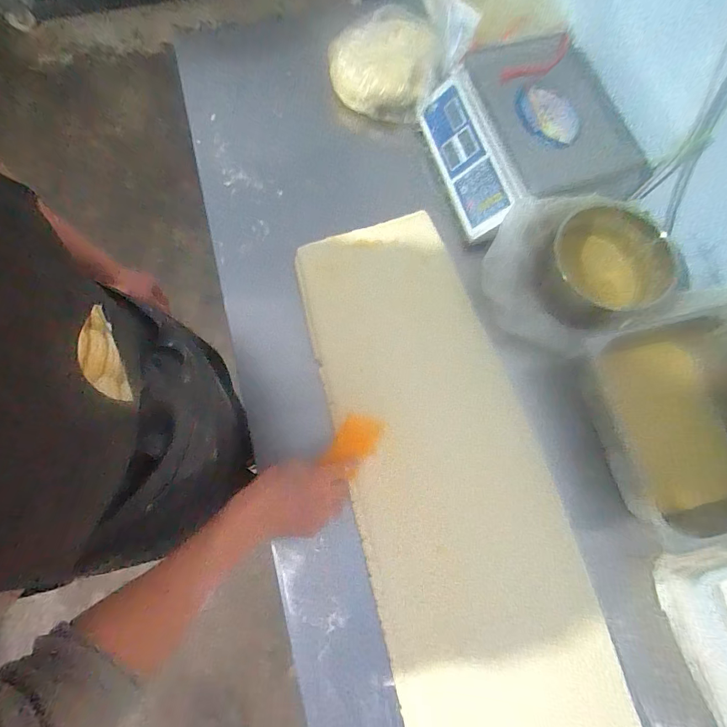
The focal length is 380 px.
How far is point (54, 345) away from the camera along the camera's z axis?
25.6 centimetres

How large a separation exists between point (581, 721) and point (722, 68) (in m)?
0.95

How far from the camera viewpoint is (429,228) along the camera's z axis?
0.74 metres

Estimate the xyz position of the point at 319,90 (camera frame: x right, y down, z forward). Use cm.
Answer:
(-9.9, -61.1, 84.0)

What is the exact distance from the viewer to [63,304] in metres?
0.26

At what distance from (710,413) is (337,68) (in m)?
0.97

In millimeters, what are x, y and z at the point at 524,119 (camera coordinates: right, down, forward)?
(300, -455, 699)

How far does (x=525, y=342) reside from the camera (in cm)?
67.4

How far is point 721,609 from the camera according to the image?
0.51 meters

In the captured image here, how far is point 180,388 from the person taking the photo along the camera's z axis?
0.44 metres

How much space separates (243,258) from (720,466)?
90.9 cm

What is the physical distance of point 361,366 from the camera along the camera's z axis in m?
0.71

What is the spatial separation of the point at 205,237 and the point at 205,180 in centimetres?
98.6

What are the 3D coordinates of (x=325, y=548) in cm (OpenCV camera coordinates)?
(-5.9, 28.9, 59.0)

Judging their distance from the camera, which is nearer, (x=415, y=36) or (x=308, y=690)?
(x=308, y=690)

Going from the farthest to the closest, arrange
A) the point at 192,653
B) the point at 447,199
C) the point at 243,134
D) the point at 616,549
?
the point at 192,653, the point at 243,134, the point at 447,199, the point at 616,549

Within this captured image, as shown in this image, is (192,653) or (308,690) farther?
(192,653)

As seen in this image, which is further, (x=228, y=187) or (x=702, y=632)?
(x=228, y=187)

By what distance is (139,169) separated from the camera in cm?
180.6

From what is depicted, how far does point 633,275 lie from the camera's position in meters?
0.69

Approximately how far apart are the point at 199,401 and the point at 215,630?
113.2cm

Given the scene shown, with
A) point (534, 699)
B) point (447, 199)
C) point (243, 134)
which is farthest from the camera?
point (243, 134)

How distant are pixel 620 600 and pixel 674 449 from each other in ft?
0.89
